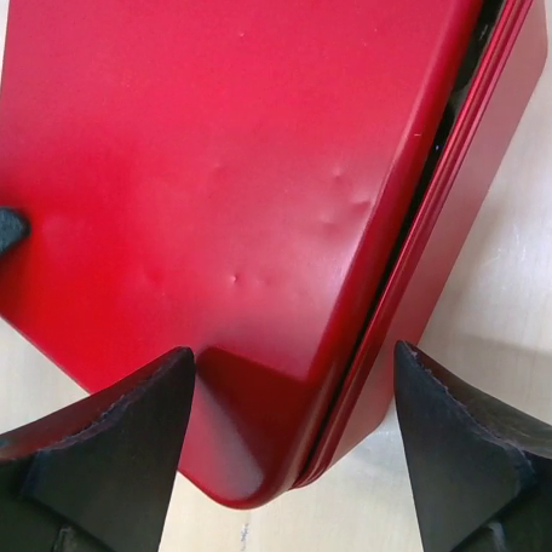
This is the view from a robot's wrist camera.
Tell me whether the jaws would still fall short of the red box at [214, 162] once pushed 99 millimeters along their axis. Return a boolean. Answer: False
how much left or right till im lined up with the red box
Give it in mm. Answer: left by 24
